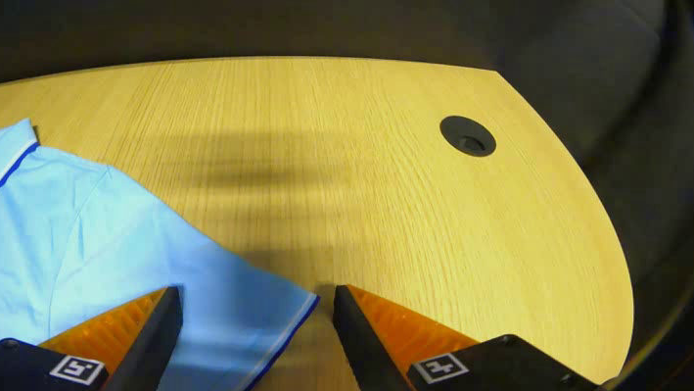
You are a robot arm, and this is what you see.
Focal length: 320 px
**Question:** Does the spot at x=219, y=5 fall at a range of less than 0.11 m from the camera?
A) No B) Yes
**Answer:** A

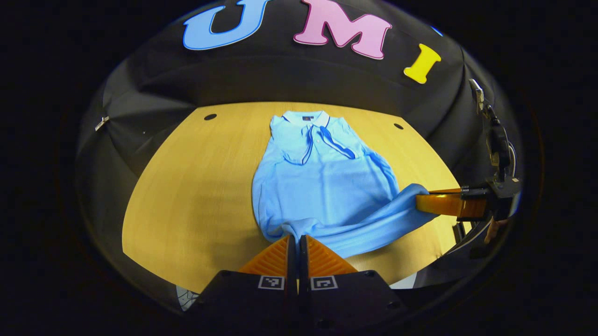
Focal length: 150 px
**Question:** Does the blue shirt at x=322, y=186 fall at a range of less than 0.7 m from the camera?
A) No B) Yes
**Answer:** B

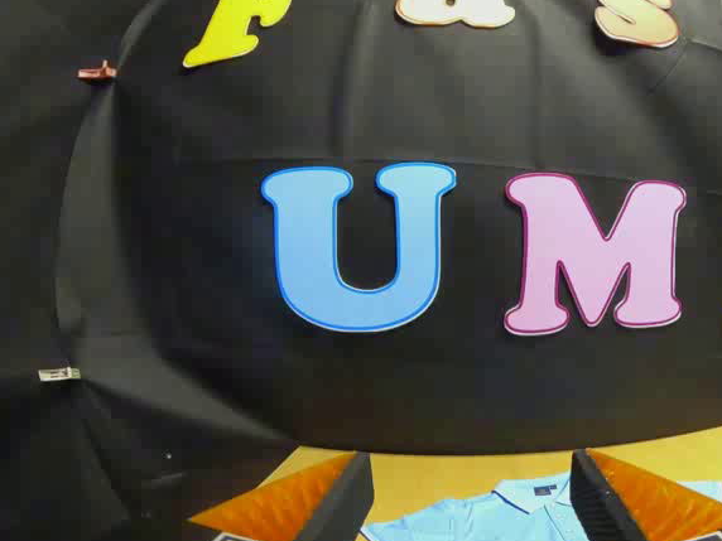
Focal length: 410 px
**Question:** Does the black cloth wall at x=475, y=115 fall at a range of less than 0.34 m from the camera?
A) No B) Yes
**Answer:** A

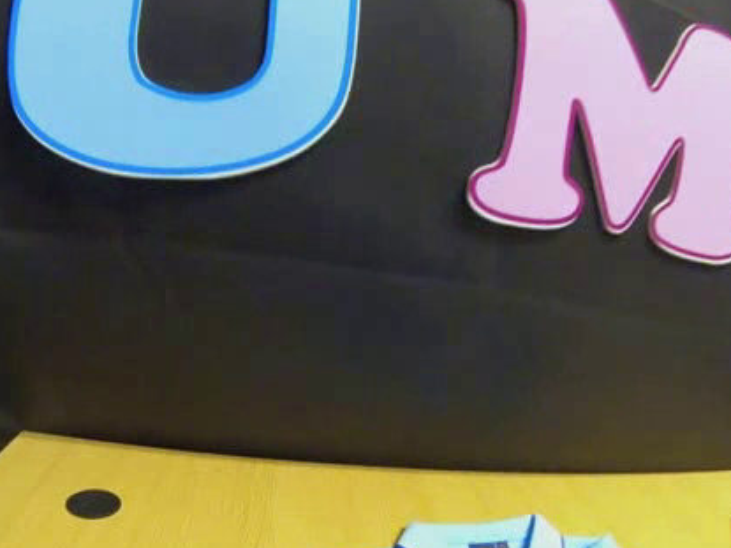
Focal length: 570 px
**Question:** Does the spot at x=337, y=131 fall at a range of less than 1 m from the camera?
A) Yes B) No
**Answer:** A

